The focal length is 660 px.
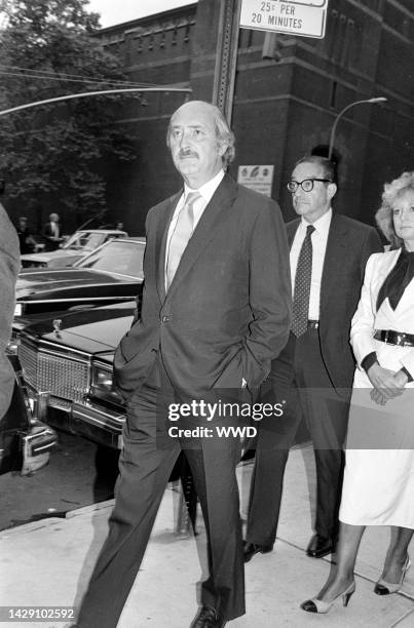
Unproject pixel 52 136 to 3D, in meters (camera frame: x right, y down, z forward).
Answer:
(-7.50, -8.62, 32.22)

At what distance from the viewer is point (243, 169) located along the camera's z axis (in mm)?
10430

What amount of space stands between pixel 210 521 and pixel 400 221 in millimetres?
1401

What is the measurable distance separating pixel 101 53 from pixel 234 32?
109 ft

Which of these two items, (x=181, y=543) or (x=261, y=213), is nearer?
(x=261, y=213)

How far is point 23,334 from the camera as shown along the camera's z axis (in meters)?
5.18

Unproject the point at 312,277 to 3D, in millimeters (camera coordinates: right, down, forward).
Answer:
(512, -176, 3201)

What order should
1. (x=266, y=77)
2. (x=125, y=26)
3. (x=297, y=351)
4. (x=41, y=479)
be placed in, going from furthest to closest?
(x=125, y=26)
(x=266, y=77)
(x=41, y=479)
(x=297, y=351)

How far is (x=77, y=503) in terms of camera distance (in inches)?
162

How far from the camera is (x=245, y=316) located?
2.37m

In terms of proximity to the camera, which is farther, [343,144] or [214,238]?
[343,144]

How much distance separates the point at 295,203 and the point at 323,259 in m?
0.33

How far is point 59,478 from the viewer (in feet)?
14.9

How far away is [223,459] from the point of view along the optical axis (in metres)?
2.33

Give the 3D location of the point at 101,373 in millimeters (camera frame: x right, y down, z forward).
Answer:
(-717, 400, 4484)

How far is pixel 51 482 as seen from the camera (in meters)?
4.46

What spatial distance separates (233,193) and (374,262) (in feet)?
2.66

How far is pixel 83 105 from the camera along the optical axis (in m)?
34.8

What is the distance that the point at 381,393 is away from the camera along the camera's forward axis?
104 inches

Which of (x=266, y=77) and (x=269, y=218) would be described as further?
(x=266, y=77)

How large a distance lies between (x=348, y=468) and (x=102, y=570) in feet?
3.40

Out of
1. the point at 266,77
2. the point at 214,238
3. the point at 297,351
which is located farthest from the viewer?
the point at 266,77

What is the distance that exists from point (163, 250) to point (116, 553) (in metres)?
1.08
